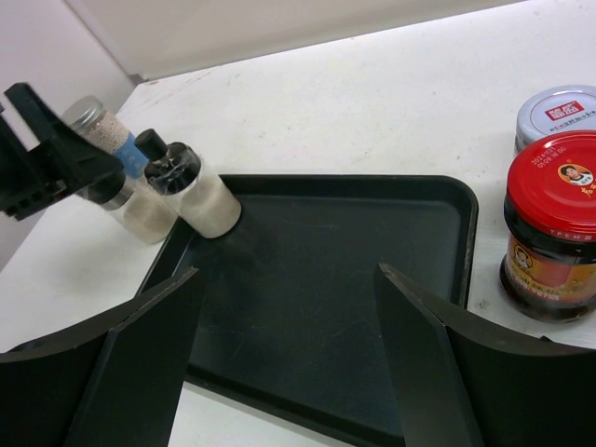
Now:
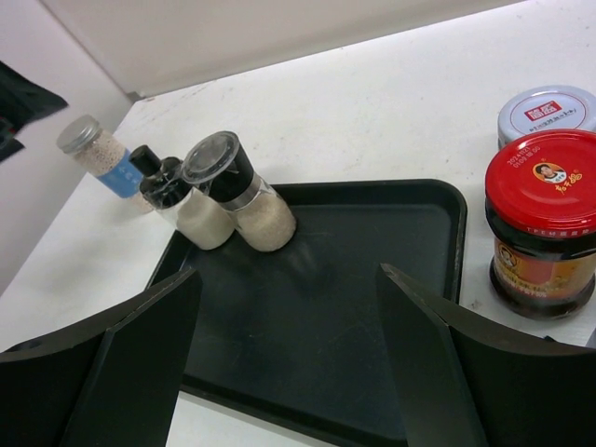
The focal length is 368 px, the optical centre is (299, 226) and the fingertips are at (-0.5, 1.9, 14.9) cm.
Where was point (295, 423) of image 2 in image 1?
[298, 416]
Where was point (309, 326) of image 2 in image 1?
[313, 319]
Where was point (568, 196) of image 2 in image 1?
[593, 200]
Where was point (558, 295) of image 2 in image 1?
[571, 299]
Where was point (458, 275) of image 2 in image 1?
[468, 273]
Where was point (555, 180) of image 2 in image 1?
[581, 182]
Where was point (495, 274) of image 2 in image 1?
[507, 274]
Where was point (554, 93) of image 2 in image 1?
[576, 93]
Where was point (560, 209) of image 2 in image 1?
[585, 213]
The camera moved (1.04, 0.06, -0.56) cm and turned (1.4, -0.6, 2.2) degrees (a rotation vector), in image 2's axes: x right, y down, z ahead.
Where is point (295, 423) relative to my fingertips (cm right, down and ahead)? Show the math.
In image 1: (298, 416)
Lens distortion: small
Without the rotation = (298, 416) rotated by (-1.4, 0.6, -2.2) degrees = (309, 427)
Parallax in x = 309 − 295 = 14 px
Pixels from centre = 309 − 299 = 10 px
Depth = (focal length × move right − pixels from centre × move ahead) ÷ parallax = (368 × 1.04 − 10 × (-0.56)) ÷ 14 = (382.72 − (-5.6)) ÷ 14 = 388.32 ÷ 14 = 27.7 cm
Right of the camera = (x − centre x) × depth ÷ focal length = (295 − 299) × 27.7 ÷ 368 = -0.3 cm
Down from the camera = (y − centre y) × depth ÷ focal length = (423 − 226) × 27.7 ÷ 368 = 14.8 cm
From the fingertips = (right, down, depth) − fingertips = (-0.3, 14.8, 27.7) − (-0.5, 1.9, 14.9) = (0.2, 12.9, 12.8) cm
Is that point where the fingertips would close? no
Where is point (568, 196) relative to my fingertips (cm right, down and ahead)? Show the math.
In image 1: (593, 200)
Lens distortion: small
Without the rotation = (593, 200) rotated by (-1.4, 0.6, -2.2) degrees = (598, 197)
Parallax in x = 598 − 568 = 30 px
Pixels from centre = 598 − 299 = 299 px
Depth = (focal length × move right − pixels from centre × move ahead) ÷ parallax = (368 × 1.04 − 299 × (-0.56)) ÷ 30 = (382.72 − (-167.44)) ÷ 30 = 550.16 ÷ 30 = 18.3 cm
Right of the camera ≈ 13.6 cm
Down from the camera ≈ -1.5 cm
From the fingertips = (right, down, depth) − fingertips = (13.6, -1.5, 18.3) − (-0.5, 1.9, 14.9) = (14.1, -3.4, 3.4) cm
Is that point where the fingertips would close? no
